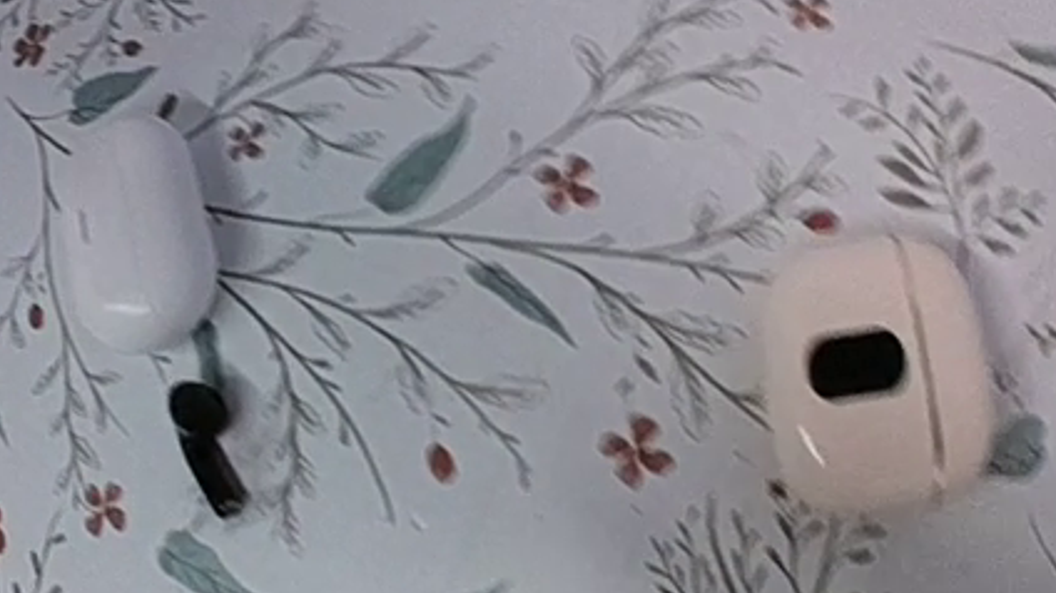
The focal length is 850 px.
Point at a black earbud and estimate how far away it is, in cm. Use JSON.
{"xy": [200, 414], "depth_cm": 19.6}
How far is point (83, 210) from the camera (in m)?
0.199
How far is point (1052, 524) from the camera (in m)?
0.141
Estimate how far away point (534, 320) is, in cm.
18.5
